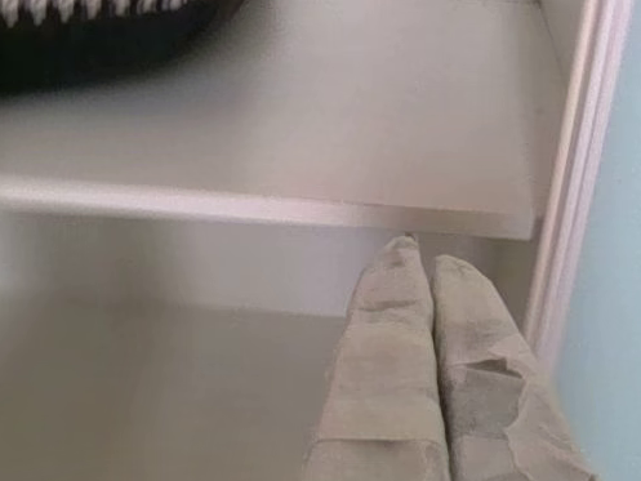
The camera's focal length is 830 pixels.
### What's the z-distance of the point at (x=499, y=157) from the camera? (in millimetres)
The depth of the point at (x=499, y=157) is 611 mm.

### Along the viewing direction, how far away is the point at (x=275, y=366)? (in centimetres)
The distance between the lens and the point at (x=275, y=366) is 112.4 cm.

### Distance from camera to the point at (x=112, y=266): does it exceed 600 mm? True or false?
True

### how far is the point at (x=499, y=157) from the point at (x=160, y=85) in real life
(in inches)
The Euclidean distance from the point at (x=160, y=85) to the point at (x=499, y=157) measures 11.3 in.

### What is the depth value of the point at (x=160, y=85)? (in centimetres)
The point at (x=160, y=85) has a depth from the camera of 70.9 cm.

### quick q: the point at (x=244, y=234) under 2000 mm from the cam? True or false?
True

